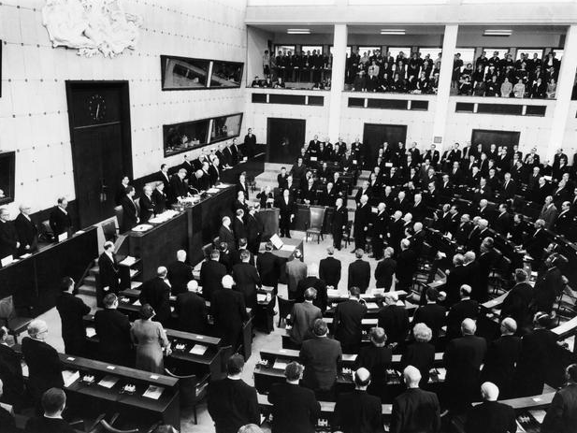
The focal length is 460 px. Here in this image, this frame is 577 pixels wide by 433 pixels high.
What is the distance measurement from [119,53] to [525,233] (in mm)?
11736

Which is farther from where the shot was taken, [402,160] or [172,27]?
[402,160]

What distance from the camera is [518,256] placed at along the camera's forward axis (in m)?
10.0

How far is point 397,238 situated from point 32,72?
9.41m

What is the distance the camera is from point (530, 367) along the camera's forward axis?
6.26 metres

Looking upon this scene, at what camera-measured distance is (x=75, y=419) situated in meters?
5.53

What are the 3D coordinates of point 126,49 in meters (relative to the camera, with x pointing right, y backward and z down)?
(-4.58, -12.88, -4.74)

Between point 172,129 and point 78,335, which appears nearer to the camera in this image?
point 78,335

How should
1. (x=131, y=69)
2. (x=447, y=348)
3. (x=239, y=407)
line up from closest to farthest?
(x=239, y=407) < (x=447, y=348) < (x=131, y=69)

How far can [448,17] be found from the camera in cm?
1870

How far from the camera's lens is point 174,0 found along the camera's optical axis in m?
15.2

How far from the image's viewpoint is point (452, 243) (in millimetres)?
10904

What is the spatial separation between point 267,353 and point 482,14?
57.5 ft

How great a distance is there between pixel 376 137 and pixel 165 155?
34.3ft

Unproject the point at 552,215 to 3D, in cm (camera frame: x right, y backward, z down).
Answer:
(717, -1247, -3)

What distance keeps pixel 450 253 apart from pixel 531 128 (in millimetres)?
11750

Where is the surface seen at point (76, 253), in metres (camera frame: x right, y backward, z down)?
(-4.45, -9.53, 0.78)

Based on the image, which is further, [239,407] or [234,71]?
[234,71]

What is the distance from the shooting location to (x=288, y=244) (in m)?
11.7

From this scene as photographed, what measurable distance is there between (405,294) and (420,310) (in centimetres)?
194

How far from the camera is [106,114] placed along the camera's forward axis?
1267 centimetres

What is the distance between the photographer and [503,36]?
21298 mm

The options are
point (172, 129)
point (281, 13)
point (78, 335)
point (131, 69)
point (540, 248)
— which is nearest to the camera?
point (78, 335)
